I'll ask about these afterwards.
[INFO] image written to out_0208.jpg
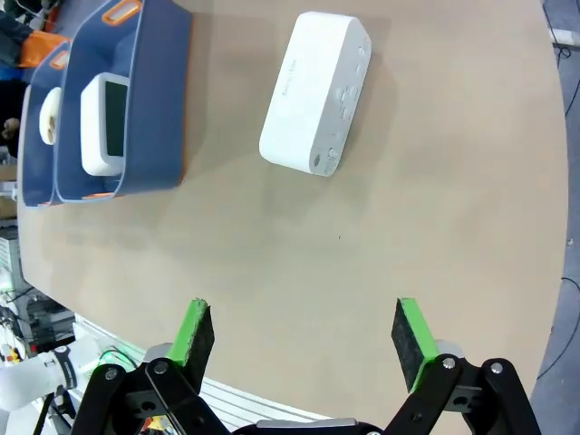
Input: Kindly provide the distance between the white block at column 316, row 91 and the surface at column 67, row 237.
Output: 587 mm
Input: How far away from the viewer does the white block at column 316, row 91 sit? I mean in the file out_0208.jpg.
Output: 230 mm
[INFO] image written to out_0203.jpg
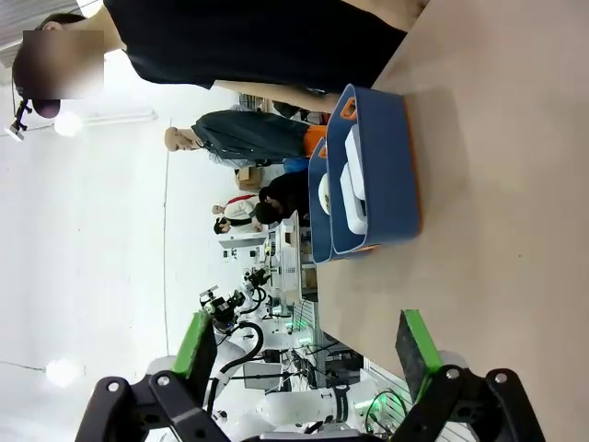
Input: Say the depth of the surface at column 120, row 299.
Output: 3867 mm
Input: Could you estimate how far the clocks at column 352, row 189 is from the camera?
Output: 576 mm
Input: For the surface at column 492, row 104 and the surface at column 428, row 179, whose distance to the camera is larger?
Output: the surface at column 428, row 179
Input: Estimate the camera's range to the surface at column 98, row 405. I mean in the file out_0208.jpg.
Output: 73 mm
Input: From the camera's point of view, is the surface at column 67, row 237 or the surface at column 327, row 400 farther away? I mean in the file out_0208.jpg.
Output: the surface at column 67, row 237
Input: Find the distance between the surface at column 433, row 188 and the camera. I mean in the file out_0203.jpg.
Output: 455 mm
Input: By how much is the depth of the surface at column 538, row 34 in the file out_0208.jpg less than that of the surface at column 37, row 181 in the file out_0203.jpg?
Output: 3521 mm
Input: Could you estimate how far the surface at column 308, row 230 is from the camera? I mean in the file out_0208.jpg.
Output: 319 mm
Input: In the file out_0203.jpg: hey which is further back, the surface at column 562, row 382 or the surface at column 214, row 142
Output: the surface at column 214, row 142
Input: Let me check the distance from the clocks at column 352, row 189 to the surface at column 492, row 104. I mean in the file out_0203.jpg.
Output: 300 mm
